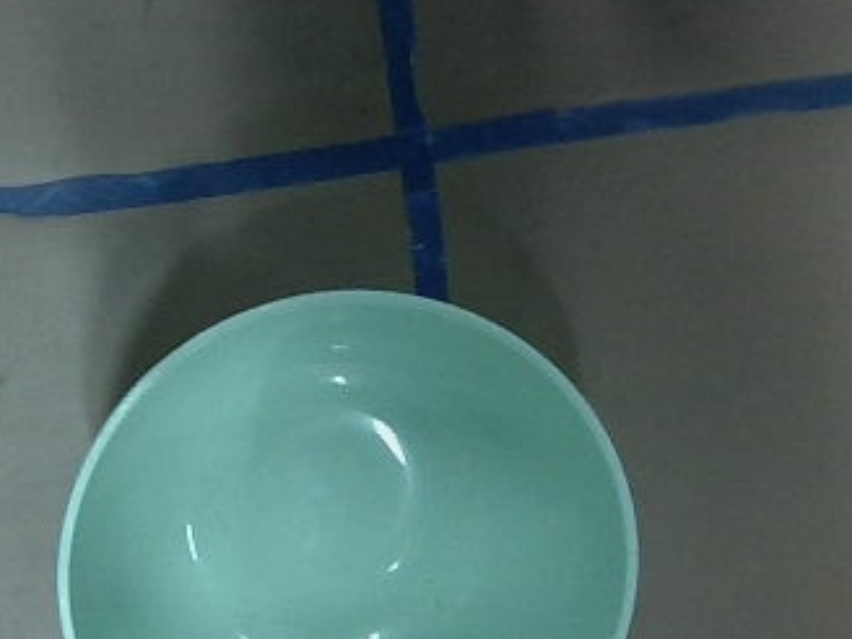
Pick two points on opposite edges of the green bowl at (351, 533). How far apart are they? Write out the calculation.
Real size: about 14.7 cm
Edges: (61, 567), (635, 567)
Size in pixels = 635 - 61 = 574 px
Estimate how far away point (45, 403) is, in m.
0.361
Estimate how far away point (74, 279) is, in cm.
35.4
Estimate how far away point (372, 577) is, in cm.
37.3
